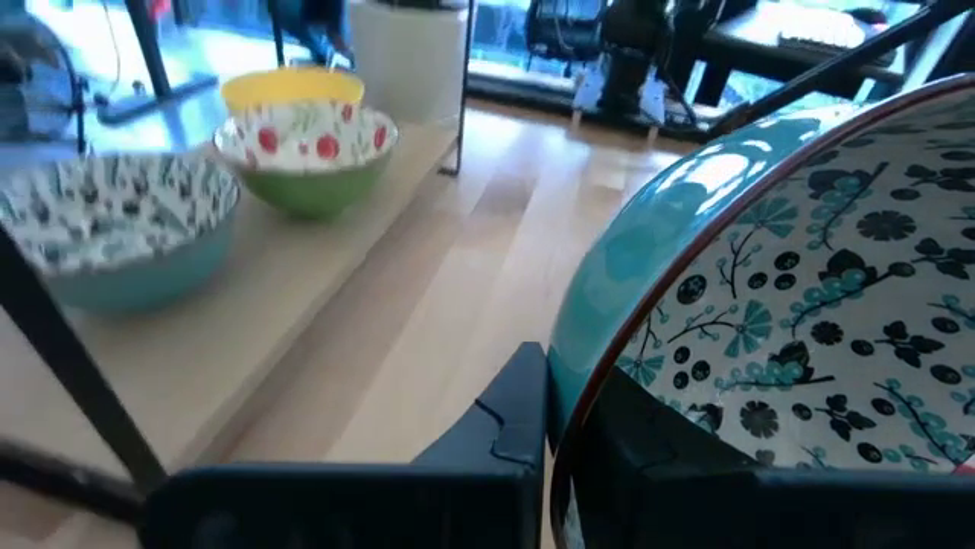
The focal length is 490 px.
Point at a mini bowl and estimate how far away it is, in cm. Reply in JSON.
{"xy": [306, 150], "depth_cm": 36.4}
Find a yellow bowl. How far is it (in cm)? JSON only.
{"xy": [290, 84], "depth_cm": 44.7}
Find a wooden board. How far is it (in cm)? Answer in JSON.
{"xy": [188, 357], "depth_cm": 26.6}
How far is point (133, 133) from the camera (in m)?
2.140
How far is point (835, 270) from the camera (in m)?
0.140
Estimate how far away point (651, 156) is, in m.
0.626
